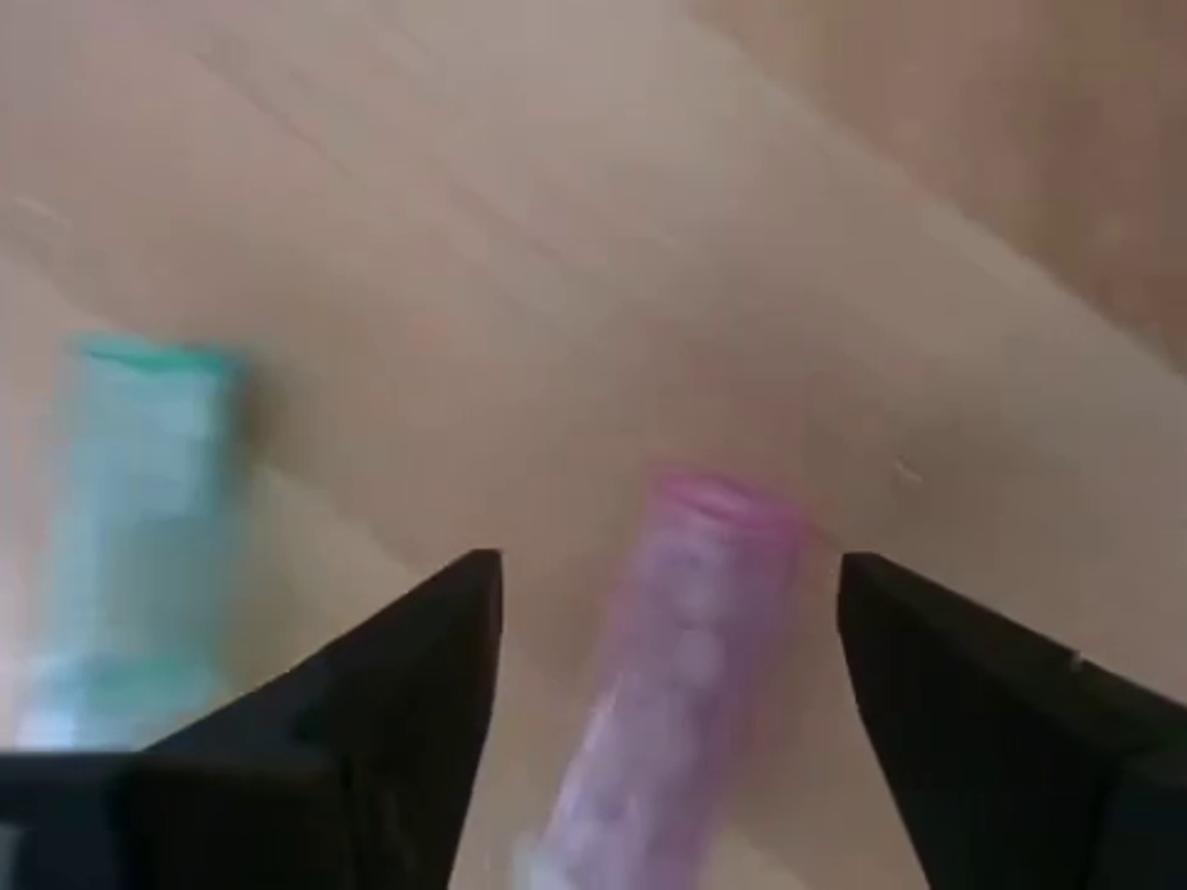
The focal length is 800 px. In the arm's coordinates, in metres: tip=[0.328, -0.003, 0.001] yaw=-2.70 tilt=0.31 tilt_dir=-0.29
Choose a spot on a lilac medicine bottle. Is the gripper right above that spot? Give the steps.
Lilac medicine bottle: pixel (681, 653)
Spot straight below the gripper: (684, 568)
Error right in the image ≈ -0.001 m
Error up in the image ≈ -0.013 m
Image right, in the arm's axes = (cos(yaw), sin(yaw)) = (cos(-2.70), sin(-2.70)) = (-0.904, -0.427)
Image up, in the arm's axes = (-sin(yaw), cos(yaw)) = (0.427, -0.904)
Move = error right · image right + error up · image up = -0.001 · (-0.904, -0.427) + (-0.013) · (0.427, -0.904) = (-0.005, 0.012) m
New position = tip + move = (0.328, -0.003) + (-0.005, 0.012) = (0.323, 0.009) m
Length of the move = √((-0.005)² + 0.012²) = 0.013 m
Lined up (within 0.02 m)? 0.013 < 0.02, so yes
